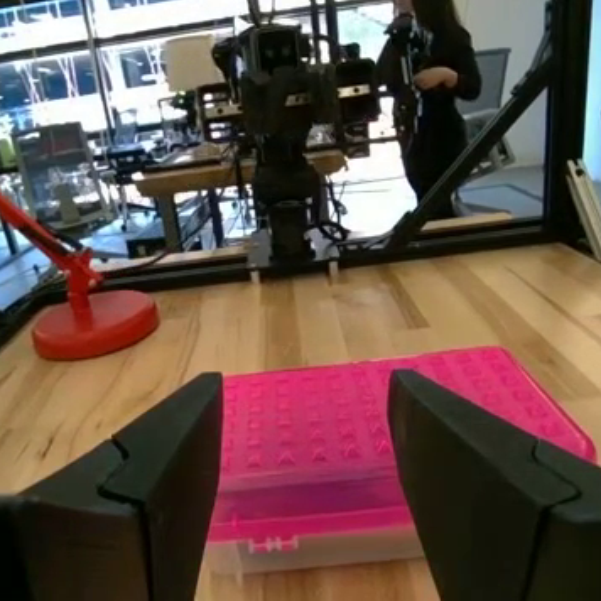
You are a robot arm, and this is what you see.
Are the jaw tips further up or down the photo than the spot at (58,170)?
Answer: down
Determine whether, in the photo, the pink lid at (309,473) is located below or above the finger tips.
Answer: below
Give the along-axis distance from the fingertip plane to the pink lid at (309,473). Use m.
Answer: approx. 0.131 metres
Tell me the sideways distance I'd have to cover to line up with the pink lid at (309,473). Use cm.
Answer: right: 1.5 centimetres
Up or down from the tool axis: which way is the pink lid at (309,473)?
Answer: down
